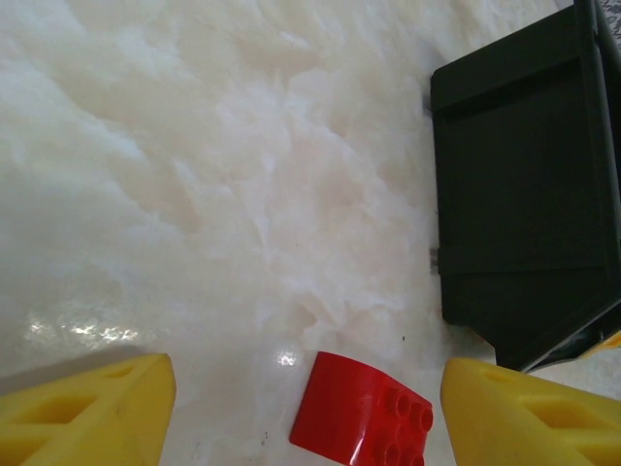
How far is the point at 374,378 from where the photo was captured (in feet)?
0.428

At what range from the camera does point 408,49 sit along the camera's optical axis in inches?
8.34

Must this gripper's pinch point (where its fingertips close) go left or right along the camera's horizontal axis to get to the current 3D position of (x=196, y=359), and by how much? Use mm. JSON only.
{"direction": "left", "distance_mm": 31}

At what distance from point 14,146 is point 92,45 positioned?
0.035 m

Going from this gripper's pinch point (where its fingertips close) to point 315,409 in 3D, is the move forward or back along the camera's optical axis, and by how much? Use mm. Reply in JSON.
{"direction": "forward", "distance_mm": 33}

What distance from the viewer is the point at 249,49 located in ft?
0.445

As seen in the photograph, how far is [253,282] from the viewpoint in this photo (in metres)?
0.124

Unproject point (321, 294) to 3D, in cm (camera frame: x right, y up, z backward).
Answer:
(0.7, -2.2, -14.4)

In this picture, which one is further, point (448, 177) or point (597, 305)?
point (448, 177)

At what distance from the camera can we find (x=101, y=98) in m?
0.100

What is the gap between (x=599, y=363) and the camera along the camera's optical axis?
407 millimetres

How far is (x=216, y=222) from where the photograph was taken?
0.118m

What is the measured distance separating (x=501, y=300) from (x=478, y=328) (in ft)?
0.059

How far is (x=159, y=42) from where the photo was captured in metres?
0.113

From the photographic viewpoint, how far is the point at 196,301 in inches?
4.33

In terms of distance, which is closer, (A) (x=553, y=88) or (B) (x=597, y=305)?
(B) (x=597, y=305)

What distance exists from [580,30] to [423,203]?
0.097 meters

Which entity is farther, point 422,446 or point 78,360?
point 422,446

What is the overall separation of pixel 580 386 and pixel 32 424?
0.430 m

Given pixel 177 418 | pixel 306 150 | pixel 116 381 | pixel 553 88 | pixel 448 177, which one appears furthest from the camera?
pixel 448 177

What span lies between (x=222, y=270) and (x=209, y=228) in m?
0.013

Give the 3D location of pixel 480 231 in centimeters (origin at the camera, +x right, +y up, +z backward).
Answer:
(8.8, 0.2, -18.9)

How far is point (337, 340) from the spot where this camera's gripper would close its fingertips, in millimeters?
54

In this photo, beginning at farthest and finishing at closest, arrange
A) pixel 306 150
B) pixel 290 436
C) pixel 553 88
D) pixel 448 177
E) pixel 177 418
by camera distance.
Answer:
1. pixel 448 177
2. pixel 553 88
3. pixel 306 150
4. pixel 290 436
5. pixel 177 418

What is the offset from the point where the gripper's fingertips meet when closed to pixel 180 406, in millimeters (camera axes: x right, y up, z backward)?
(-34, -12, -9)

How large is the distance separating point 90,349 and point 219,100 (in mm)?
83

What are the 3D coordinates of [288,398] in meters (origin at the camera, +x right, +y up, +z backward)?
(-0.005, -0.054, -0.128)
